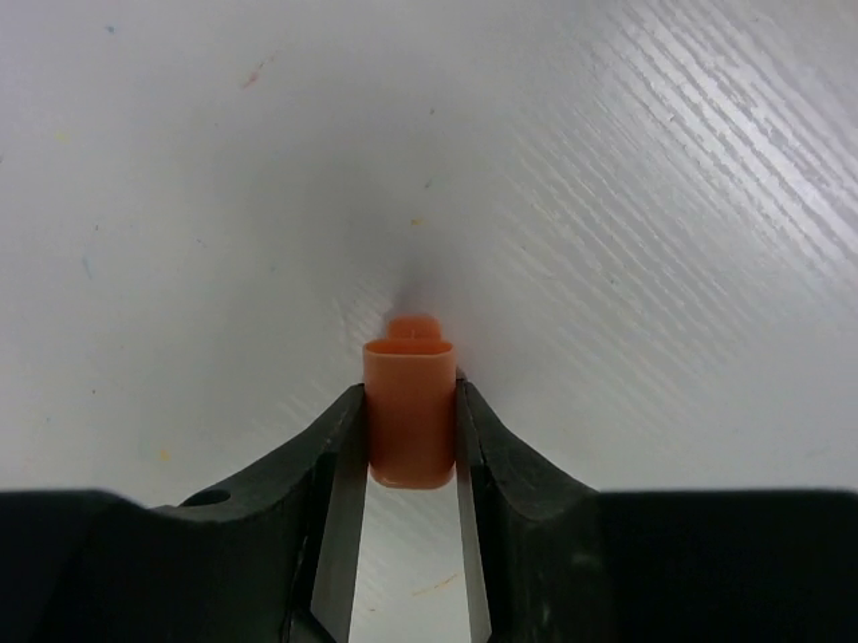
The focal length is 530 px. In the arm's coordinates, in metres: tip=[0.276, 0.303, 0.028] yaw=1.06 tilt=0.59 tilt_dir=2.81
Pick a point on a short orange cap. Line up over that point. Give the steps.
Short orange cap: pixel (409, 367)
Spot straight below the gripper: (413, 393)
Offset right in the image: about 0.002 m
Offset up in the image: about 0.015 m
Image right, in the arm's axes = (cos(yaw), sin(yaw)) = (cos(1.06), sin(1.06)) = (0.489, 0.872)
Image up, in the arm's axes = (-sin(yaw), cos(yaw)) = (-0.872, 0.489)
Move = offset right * image right + offset up * image up = 0.002 * (0.489, 0.872) + 0.015 * (-0.872, 0.489) = (-0.012, 0.009) m
Goal = tip + move = (0.276, 0.303) + (-0.012, 0.009) = (0.264, 0.312) m
Distance to move = sqrt((-0.012)^2 + 0.009^2) = 0.015 m
Lined up to begin with (within 0.02 m)? 0.015 < 0.02, so yes
